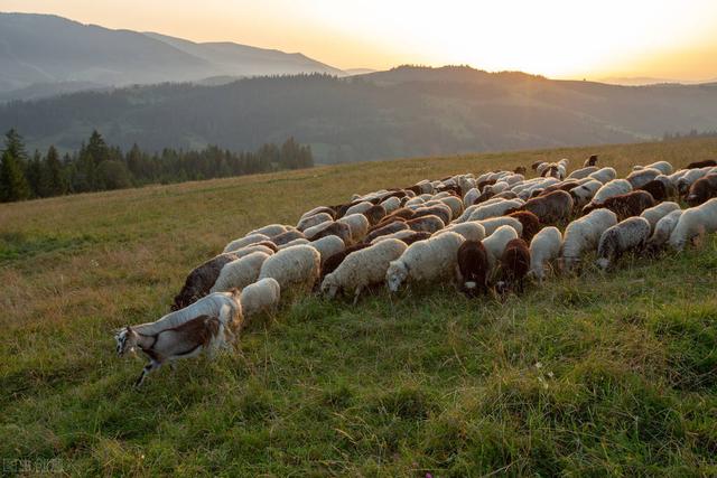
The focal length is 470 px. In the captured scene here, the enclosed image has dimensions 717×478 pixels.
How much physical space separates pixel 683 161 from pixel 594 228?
16.2 metres

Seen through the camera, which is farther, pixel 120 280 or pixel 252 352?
pixel 120 280

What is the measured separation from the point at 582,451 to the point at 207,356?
554 cm

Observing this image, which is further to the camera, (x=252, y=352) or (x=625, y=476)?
(x=252, y=352)

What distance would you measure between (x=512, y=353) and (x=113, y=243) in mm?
19444

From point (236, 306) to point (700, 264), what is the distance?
8.53 metres

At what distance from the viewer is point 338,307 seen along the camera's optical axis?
9.50 metres

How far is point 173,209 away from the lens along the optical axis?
100 feet

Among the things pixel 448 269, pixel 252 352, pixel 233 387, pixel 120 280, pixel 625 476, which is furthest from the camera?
pixel 120 280

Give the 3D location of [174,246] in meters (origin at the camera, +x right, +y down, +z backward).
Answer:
(-7.20, 0.31, -18.38)

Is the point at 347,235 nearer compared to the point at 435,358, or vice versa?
the point at 435,358

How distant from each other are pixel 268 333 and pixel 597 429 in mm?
5587

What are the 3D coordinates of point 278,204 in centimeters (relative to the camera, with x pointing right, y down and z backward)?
(-481, -209, -2825)

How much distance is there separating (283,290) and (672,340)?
7.45 m

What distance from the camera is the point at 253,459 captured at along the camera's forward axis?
5.33m

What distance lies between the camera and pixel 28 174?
63.0m

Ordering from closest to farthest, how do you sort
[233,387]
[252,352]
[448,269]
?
1. [233,387]
2. [252,352]
3. [448,269]

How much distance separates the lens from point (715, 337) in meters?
5.66

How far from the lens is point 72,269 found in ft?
53.5

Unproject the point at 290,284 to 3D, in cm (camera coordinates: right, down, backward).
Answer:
(-158, 107, -1095)

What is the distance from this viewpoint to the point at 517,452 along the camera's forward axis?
455 centimetres

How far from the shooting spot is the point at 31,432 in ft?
20.2

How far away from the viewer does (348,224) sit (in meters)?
15.8
